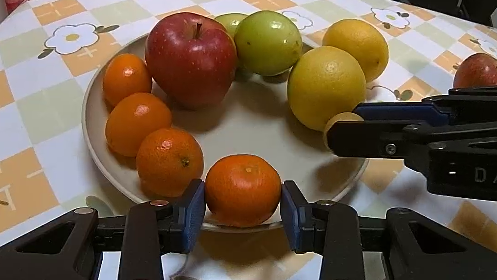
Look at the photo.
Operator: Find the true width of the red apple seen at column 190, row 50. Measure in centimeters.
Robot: 6.2 centimeters
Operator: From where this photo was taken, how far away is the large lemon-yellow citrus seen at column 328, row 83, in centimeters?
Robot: 21.3 centimeters
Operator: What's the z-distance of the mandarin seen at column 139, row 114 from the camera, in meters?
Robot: 0.197 meters
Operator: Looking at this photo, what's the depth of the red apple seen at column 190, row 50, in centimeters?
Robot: 21.0 centimeters
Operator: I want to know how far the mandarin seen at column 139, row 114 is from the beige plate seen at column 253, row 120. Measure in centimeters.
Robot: 8.5 centimeters
